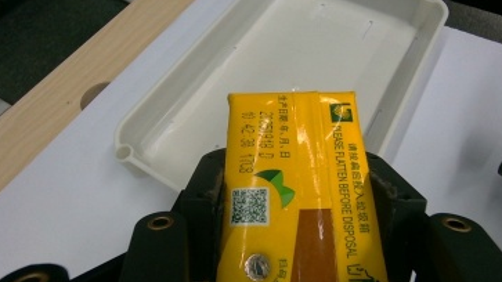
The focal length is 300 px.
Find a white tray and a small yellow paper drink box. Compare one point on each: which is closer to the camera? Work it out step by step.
White tray: at (298, 39), depth: about 34.4 cm
Small yellow paper drink box: at (302, 264), depth: about 7.6 cm
Comparison: 7.6 < 34.4
Closer to the camera: small yellow paper drink box
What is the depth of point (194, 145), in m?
0.290
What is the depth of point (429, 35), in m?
0.309
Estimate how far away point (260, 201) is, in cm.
8.3
